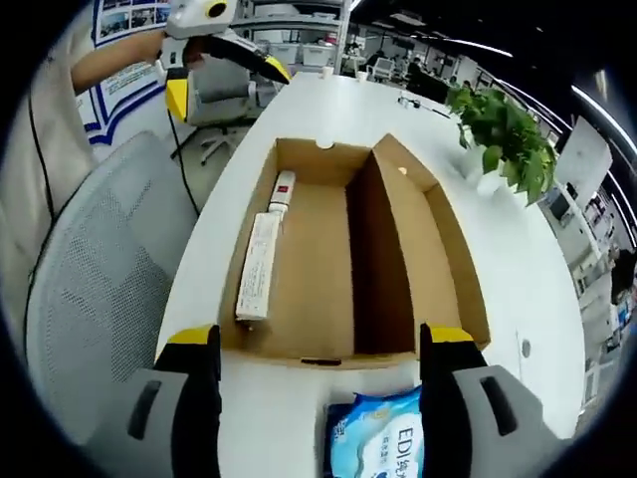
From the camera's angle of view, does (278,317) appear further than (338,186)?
No

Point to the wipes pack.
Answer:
(383, 443)

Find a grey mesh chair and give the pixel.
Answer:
(80,299)

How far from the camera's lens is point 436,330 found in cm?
8.7

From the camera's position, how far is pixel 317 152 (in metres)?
0.31

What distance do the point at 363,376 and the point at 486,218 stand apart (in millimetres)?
456

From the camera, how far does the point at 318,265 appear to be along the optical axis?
0.887 feet

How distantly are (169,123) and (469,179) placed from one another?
2.14 meters

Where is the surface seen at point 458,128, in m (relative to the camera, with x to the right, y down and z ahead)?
(0.733, -0.561, 0.824)

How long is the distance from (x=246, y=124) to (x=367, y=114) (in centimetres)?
174.8

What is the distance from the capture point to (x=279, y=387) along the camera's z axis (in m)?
0.18

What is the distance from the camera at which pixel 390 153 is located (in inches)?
12.27

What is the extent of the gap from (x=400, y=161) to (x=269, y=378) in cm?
36.7

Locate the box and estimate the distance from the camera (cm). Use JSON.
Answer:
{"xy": [318, 269], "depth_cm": 26.7}

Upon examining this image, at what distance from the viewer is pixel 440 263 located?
26.5 cm

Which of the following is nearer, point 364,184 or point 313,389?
point 313,389

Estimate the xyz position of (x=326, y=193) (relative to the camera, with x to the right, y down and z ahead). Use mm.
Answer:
(13, -71, 354)

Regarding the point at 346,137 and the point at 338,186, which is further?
the point at 346,137

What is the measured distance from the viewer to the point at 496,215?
410 mm

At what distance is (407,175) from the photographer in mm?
344

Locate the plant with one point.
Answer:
[503,134]
